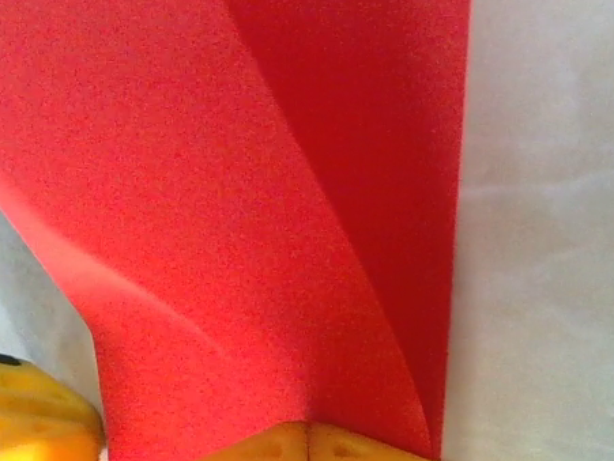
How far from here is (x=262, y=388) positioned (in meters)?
0.098

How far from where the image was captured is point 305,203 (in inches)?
3.09

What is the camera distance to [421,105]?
64 mm

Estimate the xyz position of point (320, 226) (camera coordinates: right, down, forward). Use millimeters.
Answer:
(2, -1, 78)

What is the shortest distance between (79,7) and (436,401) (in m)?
0.089

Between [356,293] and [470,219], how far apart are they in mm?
21

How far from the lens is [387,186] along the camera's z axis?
2.73 inches

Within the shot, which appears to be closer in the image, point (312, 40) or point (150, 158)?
point (312, 40)

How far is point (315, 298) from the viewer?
0.083 m

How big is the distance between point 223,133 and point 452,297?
43 millimetres

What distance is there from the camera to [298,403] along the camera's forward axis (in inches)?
3.63

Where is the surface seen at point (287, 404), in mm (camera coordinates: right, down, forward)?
(-3, 31, 94)

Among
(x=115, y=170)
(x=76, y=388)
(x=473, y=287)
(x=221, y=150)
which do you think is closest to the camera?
(x=473, y=287)

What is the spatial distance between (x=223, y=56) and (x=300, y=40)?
0.57 inches

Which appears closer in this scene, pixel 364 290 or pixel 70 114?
pixel 364 290

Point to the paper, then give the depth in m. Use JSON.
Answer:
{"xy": [237, 188], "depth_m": 0.087}

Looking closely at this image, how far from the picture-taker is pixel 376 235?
73 mm

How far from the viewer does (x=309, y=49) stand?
2.77 inches
